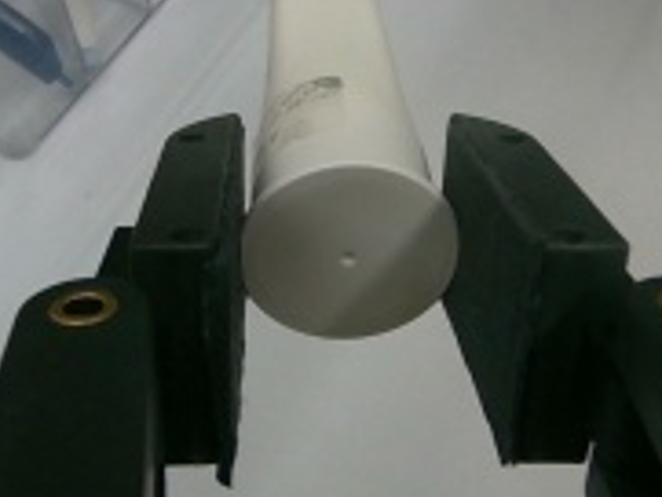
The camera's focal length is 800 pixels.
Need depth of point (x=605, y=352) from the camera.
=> roughly 3.2 inches
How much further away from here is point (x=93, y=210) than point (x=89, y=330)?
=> roughly 8.4 inches
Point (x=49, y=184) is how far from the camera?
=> roughly 11.4 inches
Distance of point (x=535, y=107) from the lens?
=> roughly 12.3 inches
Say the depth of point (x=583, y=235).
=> roughly 3.2 inches
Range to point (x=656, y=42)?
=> roughly 12.9 inches
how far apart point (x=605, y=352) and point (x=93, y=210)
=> roughly 9.3 inches
